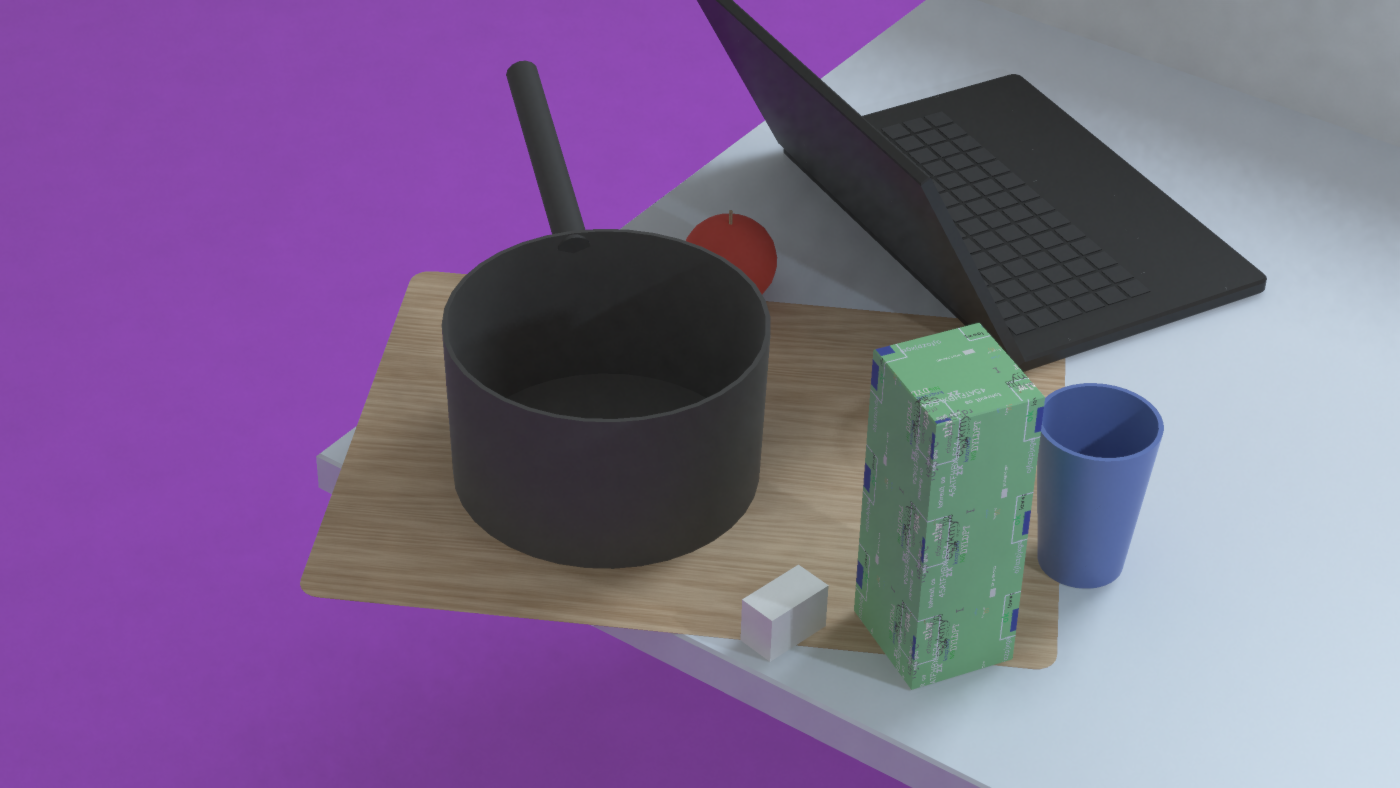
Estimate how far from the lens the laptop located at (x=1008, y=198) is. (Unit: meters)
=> 1.95 meters.
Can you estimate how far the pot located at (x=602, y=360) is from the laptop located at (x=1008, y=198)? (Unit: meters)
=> 0.35 meters.
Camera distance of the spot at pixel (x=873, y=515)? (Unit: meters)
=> 1.55 meters.
